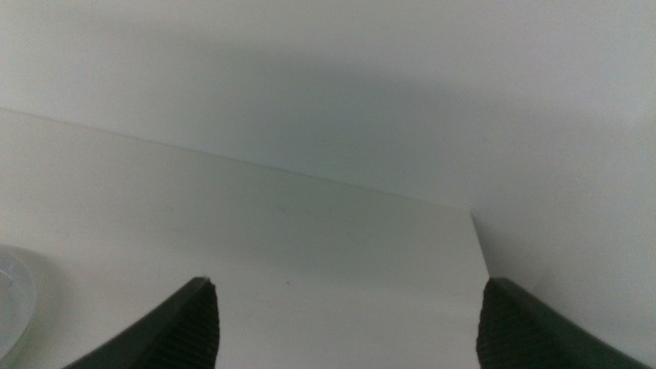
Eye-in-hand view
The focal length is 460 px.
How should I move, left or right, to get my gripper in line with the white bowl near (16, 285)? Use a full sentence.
Compared with the jaws, the white bowl near (16, 285) is off to the left.
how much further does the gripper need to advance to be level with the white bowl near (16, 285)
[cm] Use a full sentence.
In the gripper's forward direction, the gap from the tips to the white bowl near (16, 285) measures 23.8 centimeters.
